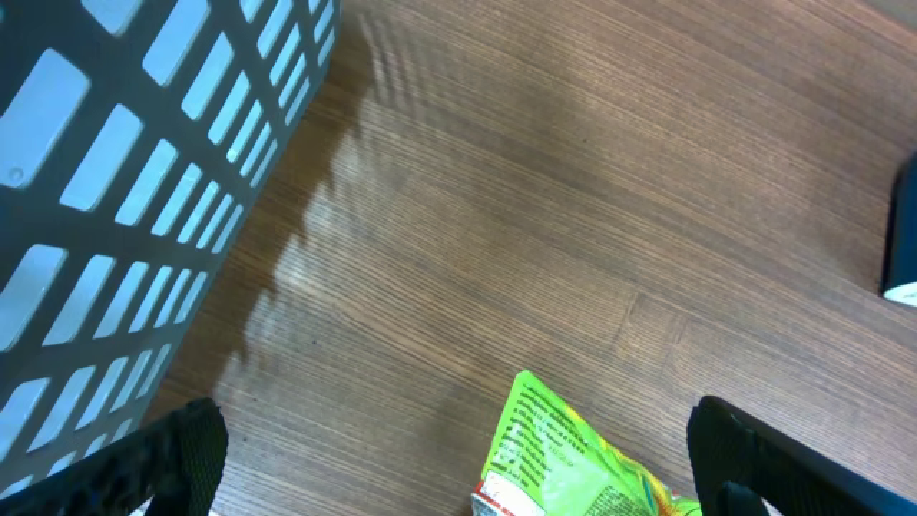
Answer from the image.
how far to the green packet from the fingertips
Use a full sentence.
Right now, the green packet is 7.2 inches from the gripper tips.

